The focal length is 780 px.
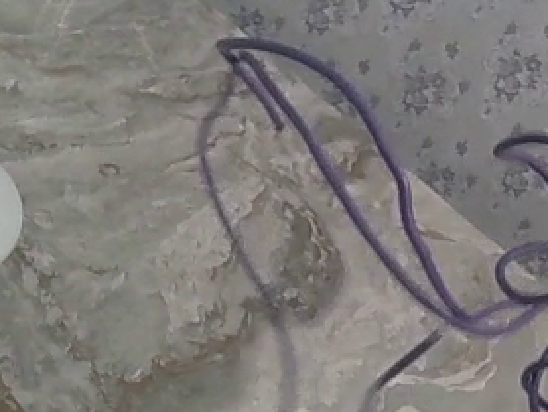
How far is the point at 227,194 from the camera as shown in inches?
20.46

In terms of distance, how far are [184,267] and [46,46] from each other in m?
0.193

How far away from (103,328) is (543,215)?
42.2cm

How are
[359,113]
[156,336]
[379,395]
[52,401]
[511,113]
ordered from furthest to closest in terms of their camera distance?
[359,113] → [511,113] → [379,395] → [156,336] → [52,401]

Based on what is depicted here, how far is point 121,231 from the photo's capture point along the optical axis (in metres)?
0.457

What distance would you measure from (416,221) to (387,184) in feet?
0.132

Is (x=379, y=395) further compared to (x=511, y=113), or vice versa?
(x=511, y=113)

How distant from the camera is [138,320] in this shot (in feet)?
1.366

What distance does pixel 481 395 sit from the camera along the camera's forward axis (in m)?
0.486

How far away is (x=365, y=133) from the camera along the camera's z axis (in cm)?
65.3

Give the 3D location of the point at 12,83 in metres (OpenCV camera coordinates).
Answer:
(-0.157, -0.074, 0.506)

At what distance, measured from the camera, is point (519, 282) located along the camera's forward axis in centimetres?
60.0

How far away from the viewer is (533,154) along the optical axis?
65.2cm

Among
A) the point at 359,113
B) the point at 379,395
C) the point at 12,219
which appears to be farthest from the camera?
the point at 359,113

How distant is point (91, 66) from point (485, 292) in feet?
1.061

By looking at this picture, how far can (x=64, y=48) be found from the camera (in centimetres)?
55.4

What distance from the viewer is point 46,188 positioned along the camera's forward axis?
456mm

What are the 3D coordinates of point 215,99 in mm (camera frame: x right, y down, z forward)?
(-41, -78, 591)

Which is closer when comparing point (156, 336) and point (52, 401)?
point (52, 401)

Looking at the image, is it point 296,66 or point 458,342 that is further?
point 296,66

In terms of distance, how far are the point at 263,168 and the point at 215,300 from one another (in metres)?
0.137

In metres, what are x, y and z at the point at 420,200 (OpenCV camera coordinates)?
(0.119, -0.005, 0.619)

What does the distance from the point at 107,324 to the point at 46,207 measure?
80mm
